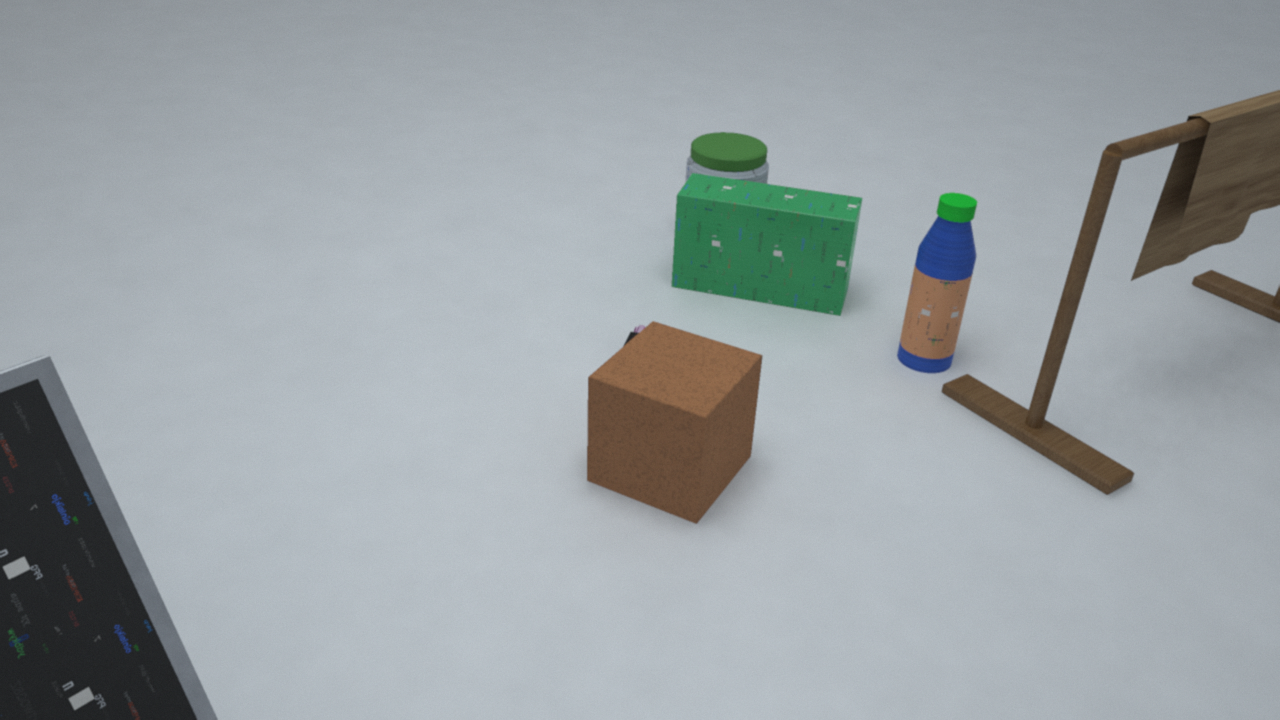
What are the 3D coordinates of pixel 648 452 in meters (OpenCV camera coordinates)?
(0.006, 0.064, 0.712)

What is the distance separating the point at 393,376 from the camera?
866mm

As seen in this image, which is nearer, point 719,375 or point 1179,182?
point 719,375

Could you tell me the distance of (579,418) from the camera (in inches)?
32.43

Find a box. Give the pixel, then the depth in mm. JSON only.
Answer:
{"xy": [765, 242], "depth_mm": 964}

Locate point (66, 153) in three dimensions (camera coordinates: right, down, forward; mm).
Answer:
(-696, -251, 1254)

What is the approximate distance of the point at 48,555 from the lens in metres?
0.495

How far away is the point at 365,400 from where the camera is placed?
32.85 inches

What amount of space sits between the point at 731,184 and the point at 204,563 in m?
0.574

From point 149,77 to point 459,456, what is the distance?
1057 mm

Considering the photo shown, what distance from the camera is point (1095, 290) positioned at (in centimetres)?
104.5

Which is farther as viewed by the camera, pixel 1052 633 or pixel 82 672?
pixel 1052 633

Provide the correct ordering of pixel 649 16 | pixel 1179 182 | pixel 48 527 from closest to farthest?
pixel 48 527 → pixel 1179 182 → pixel 649 16

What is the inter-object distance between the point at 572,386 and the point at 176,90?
0.945 meters

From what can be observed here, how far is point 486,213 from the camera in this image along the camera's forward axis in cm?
115.0

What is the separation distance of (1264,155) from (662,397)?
1.728ft

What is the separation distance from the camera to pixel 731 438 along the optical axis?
733 millimetres

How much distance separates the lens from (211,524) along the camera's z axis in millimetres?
703
